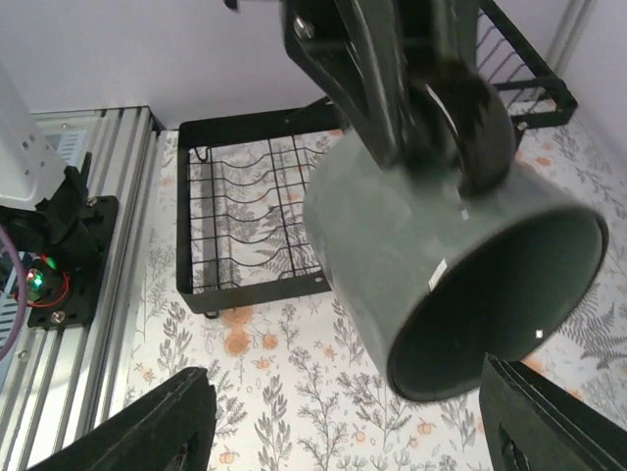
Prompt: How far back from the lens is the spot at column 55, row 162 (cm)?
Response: Around 45.1 centimeters.

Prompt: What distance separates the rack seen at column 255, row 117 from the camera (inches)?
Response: Around 25.4 inches.

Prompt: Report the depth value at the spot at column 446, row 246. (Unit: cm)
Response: Around 11.3 centimeters.

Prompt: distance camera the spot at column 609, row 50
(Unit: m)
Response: Around 0.609 meters.

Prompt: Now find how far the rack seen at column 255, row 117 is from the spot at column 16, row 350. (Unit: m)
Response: Around 0.423 meters.

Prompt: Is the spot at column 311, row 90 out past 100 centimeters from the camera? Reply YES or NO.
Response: NO.

